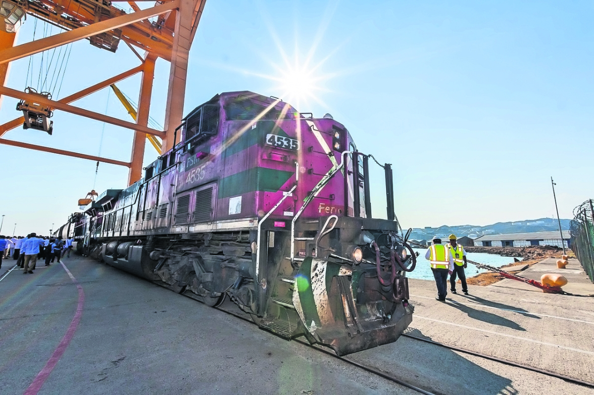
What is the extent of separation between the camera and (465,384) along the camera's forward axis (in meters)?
2.45

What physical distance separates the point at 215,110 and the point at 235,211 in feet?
6.44

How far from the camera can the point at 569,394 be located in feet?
7.55

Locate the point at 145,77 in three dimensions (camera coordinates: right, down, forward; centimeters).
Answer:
(-1297, -1032, 2298)

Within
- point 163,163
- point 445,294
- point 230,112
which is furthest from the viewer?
point 163,163

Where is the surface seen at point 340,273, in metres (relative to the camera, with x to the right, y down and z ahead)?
(0.45, 0.77, 2.73)

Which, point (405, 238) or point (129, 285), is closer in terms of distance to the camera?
point (405, 238)

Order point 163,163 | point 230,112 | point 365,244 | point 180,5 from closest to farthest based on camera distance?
1. point 365,244
2. point 230,112
3. point 163,163
4. point 180,5

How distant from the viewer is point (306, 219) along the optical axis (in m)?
3.39

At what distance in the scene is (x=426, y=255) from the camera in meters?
6.58

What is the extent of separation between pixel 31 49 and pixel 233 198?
1417 centimetres

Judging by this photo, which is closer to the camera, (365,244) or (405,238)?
(365,244)

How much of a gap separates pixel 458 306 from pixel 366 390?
13.6ft

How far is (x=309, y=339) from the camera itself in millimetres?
2705

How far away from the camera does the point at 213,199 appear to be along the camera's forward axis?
4621mm

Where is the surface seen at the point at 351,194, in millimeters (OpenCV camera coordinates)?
(900, -57, 4406)

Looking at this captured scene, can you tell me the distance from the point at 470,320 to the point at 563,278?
14.7ft

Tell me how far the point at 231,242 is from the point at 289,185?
1.34 m

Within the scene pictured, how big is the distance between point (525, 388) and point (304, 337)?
231 cm

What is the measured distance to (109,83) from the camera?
72.5 ft

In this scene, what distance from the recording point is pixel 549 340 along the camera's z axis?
356cm

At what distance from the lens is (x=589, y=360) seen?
298cm

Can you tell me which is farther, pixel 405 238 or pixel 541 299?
pixel 541 299
